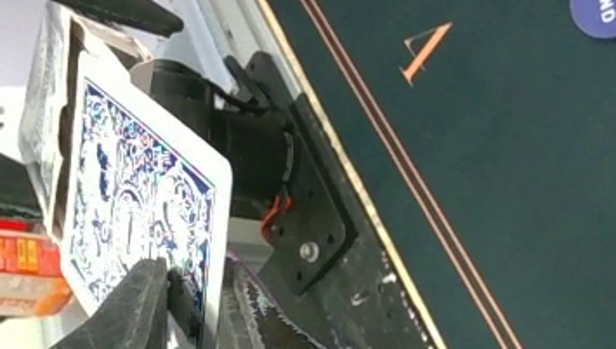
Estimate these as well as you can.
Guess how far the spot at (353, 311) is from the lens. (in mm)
About 488 millimeters.
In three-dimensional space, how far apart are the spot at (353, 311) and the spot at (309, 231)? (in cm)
Approximately 6.7 centimeters.
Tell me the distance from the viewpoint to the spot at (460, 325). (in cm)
Around 41.7 centimeters.
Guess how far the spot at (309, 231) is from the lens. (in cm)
Depth: 52.7 centimeters.
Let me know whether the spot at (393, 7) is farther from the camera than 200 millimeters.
Yes
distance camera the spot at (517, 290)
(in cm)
The camera is 39.2 centimeters from the spot at (517, 290).
